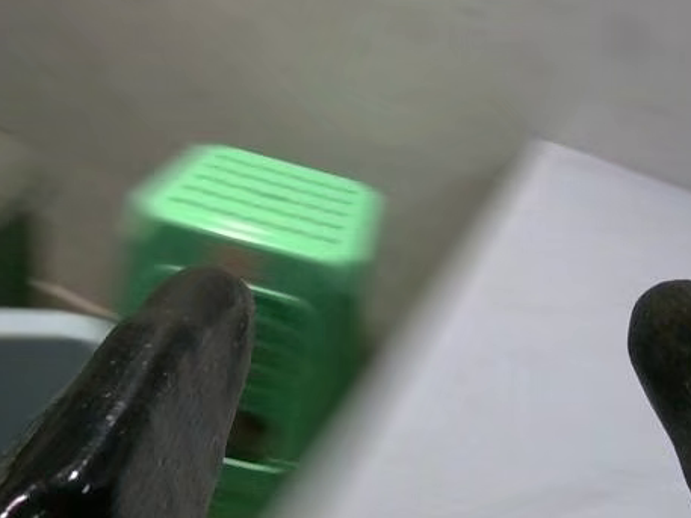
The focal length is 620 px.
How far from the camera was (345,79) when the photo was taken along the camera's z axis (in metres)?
0.91

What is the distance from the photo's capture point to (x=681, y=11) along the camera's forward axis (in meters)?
0.77

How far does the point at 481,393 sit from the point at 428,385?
25 millimetres

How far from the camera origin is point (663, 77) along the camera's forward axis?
792 mm

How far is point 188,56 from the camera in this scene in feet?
3.25

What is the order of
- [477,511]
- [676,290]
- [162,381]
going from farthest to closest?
[477,511], [676,290], [162,381]

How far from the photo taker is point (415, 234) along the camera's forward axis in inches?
37.86

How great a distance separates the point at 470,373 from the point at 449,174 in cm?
65.8

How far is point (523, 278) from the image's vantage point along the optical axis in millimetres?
394

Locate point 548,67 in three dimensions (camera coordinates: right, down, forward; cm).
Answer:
(28.0, -26.5, 81.8)

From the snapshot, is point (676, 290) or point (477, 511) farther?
point (477, 511)

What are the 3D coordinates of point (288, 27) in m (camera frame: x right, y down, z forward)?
(-0.084, -0.344, 0.915)

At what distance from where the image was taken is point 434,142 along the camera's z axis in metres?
0.90

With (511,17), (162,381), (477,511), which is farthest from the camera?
(511,17)

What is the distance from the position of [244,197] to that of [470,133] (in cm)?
34.1

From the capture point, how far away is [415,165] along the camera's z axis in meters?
0.92

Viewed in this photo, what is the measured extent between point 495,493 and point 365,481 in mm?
49

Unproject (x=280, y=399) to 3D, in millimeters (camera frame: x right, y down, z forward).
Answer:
(-78, 173, 762)

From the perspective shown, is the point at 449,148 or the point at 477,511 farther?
the point at 449,148

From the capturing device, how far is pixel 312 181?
0.84 metres

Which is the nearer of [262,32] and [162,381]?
[162,381]

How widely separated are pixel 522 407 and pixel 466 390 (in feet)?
0.09

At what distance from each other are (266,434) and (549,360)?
54.7 centimetres
